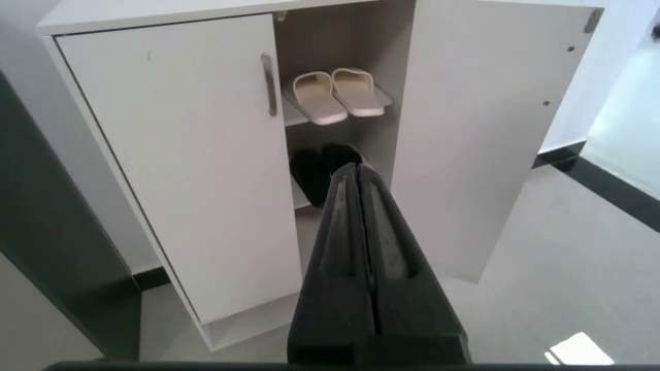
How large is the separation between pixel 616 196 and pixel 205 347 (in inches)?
59.86

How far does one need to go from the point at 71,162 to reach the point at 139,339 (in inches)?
17.99

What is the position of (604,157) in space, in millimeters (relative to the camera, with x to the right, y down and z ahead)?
(1150, -140, 1386)

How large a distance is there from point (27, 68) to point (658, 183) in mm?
1877

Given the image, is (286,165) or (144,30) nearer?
(144,30)

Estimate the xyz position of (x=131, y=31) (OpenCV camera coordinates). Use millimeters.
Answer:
(-215, -175, 366)

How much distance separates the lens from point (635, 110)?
126.4 centimetres

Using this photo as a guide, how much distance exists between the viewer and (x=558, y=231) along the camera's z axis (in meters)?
1.108

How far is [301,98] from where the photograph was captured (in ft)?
2.001

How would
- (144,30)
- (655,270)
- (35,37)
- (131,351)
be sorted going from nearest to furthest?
1. (144,30)
2. (35,37)
3. (131,351)
4. (655,270)

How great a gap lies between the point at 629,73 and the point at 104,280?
1.801 meters

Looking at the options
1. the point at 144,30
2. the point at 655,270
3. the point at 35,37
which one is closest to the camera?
the point at 144,30

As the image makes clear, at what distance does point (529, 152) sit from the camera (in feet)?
1.836

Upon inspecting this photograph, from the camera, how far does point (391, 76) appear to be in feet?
1.969

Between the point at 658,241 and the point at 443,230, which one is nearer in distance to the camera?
the point at 443,230

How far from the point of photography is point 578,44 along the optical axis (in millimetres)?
454

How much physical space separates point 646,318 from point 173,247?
3.970ft

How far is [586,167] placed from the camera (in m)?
1.384

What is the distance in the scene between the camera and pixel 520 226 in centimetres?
111.4

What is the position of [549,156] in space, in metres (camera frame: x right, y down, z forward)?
(0.912, -0.143, 1.380)

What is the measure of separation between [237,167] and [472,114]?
38.8 centimetres

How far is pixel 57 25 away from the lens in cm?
33.8

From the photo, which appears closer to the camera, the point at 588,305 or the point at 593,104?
the point at 588,305
